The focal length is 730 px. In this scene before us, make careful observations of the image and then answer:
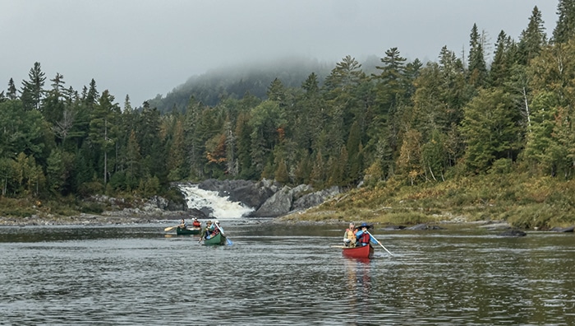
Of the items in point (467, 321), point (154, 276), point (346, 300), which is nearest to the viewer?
point (467, 321)

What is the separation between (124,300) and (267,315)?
25.4 feet

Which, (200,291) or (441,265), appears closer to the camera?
(200,291)

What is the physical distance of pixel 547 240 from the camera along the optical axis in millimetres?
61062

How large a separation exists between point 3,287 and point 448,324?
2276cm

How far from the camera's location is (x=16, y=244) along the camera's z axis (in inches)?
2785

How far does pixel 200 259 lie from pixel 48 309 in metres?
24.0

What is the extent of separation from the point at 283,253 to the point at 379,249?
768cm

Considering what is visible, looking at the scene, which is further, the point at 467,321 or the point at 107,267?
the point at 107,267

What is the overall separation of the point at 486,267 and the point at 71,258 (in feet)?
99.0

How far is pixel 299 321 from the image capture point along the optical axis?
2583 cm

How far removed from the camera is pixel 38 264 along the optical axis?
161 ft

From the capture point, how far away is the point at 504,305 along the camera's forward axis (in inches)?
1131

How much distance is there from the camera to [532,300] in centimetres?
2977

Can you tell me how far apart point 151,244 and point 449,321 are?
48468 millimetres

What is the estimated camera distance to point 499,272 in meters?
39.6

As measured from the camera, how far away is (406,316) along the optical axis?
86.8ft

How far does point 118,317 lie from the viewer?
27078 millimetres

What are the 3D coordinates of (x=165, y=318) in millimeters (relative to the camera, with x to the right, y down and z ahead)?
(-4492, 5701, 26844)

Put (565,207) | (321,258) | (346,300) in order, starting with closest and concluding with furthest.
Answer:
1. (346,300)
2. (321,258)
3. (565,207)

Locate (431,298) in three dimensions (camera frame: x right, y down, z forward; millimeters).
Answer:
(6124, 5740, 30969)

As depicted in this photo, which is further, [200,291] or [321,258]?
[321,258]

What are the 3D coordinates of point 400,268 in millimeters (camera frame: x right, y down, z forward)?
(6725, 6285, 43406)
